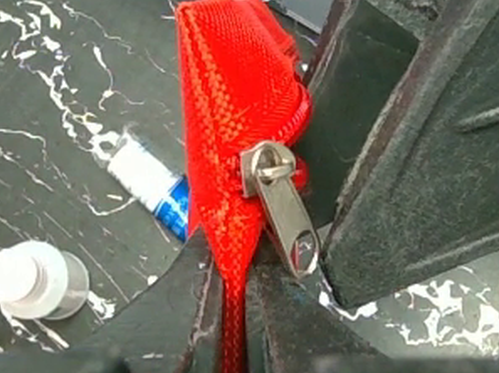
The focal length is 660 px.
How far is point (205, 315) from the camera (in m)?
0.092
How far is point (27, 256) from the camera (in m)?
0.364
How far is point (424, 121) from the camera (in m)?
0.107
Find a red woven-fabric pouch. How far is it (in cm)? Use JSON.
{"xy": [246, 98], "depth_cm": 10.6}
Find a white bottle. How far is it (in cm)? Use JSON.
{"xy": [37, 279], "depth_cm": 36.6}
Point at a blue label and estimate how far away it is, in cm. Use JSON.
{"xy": [172, 212], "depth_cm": 43.9}
